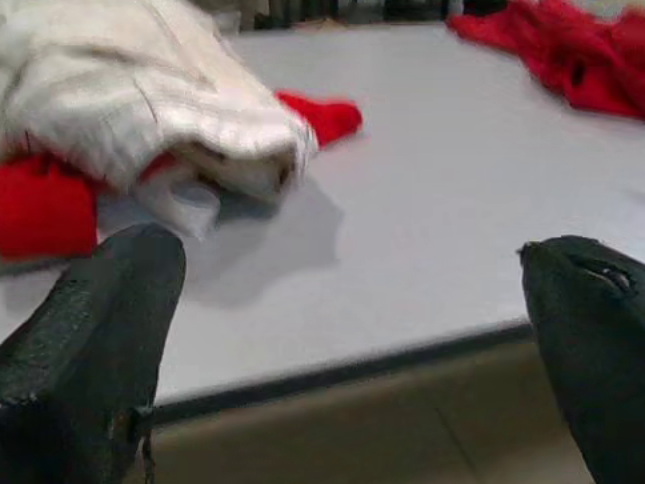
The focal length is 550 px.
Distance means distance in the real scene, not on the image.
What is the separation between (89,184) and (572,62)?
0.492 m

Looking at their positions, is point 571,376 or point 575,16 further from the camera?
point 575,16

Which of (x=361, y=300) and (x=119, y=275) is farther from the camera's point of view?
(x=361, y=300)

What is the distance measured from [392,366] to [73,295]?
18.4 centimetres

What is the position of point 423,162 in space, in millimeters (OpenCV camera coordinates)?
(74, -60, 408)

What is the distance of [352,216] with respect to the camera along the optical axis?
0.332 metres

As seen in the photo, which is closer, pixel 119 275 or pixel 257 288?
pixel 119 275

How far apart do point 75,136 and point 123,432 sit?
223 millimetres

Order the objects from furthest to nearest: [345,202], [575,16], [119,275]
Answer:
[575,16]
[345,202]
[119,275]

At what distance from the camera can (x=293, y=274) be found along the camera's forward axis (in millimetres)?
278

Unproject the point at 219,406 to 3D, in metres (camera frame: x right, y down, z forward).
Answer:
(-0.041, 0.063, 0.213)

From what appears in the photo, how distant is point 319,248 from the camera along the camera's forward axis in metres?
0.299

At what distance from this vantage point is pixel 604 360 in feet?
0.252

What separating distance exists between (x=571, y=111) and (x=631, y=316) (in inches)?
20.28

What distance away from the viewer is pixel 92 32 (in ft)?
0.979

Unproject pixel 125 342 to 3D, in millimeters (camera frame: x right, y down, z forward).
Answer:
(-27, 14, 75)

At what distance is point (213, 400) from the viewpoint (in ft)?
0.692

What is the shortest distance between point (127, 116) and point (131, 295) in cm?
19.6

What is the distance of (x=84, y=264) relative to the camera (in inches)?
3.05

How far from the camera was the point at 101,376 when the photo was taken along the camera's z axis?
68mm

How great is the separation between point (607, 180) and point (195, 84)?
293 mm

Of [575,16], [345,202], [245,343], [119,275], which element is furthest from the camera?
[575,16]

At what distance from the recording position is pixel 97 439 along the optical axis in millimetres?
67
